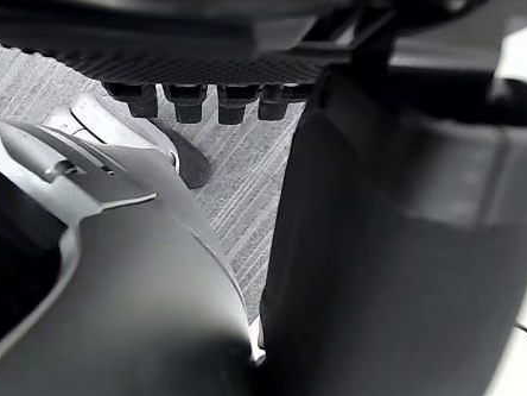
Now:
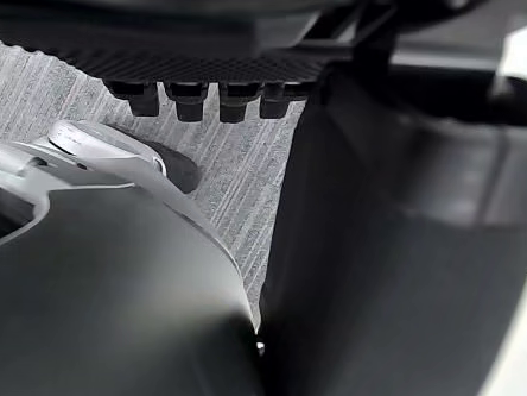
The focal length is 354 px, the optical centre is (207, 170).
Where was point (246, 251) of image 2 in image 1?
[247, 253]
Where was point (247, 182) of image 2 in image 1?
[260, 184]
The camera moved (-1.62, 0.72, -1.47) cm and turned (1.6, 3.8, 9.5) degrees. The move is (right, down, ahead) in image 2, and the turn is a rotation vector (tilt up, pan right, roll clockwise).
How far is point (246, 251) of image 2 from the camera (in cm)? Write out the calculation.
In image 1: (247, 253)
Lens distortion: small
With the camera's turn undone = (247, 253) rotated by (-1.6, -3.8, -9.5) degrees = (238, 257)
Parallax in x = 238 - 246 = -8 px, too small to triangulate
Depth by eye ≈ 63.3 cm
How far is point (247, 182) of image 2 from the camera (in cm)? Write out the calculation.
In image 1: (260, 184)
Lens distortion: small
With the camera's turn undone = (260, 184) rotated by (-1.6, -3.8, -9.5) degrees = (239, 187)
Parallax in x = 239 - 247 = -8 px, too small to triangulate
Depth by eye ≈ 62.5 cm
